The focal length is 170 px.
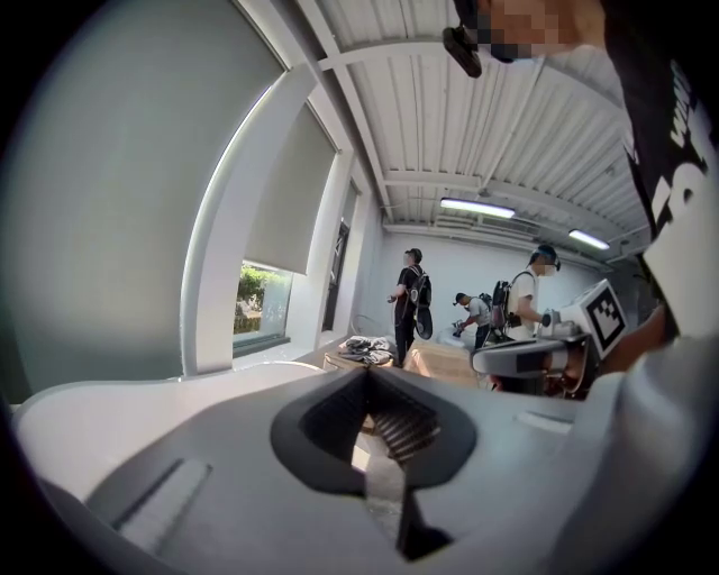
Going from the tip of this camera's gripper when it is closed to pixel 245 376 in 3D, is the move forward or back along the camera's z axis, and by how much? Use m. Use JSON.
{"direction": "forward", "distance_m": 0.604}

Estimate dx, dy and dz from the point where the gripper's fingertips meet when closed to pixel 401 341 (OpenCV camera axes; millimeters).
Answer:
(501, 682, 2033)

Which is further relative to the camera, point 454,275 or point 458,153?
point 454,275

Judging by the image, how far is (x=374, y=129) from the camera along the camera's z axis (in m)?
1.494

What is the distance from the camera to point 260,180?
709mm

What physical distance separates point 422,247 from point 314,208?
2.619m

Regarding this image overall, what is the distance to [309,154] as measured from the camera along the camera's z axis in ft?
3.906

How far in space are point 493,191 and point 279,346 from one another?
3070 mm

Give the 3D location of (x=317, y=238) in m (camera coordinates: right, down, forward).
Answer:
(-0.432, -0.454, 1.527)

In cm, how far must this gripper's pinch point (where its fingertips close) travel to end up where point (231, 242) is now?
85.8

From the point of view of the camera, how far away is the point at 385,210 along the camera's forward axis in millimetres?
3189

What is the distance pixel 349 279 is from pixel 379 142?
1811 millimetres

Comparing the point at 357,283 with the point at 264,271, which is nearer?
the point at 264,271

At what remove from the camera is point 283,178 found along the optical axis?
1014mm

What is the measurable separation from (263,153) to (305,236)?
774 mm

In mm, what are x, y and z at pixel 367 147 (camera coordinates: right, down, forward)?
(53, -1570, 1582)

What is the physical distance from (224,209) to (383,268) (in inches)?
125.36

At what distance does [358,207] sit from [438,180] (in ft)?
3.890

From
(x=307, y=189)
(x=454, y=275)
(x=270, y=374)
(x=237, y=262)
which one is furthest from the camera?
(x=454, y=275)

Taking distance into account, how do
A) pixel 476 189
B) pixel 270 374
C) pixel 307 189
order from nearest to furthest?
pixel 270 374 → pixel 307 189 → pixel 476 189

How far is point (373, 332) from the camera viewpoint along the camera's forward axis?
3.507m

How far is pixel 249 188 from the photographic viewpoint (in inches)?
26.38

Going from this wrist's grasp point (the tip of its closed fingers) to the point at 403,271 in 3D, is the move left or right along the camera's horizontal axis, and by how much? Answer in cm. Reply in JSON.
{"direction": "right", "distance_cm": 52.5}

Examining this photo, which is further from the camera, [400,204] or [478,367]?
[400,204]

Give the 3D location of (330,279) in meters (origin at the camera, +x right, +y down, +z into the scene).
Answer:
(-0.443, -0.104, 2.279)

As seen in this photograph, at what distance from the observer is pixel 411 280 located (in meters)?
2.113

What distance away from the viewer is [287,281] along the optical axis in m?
1.545
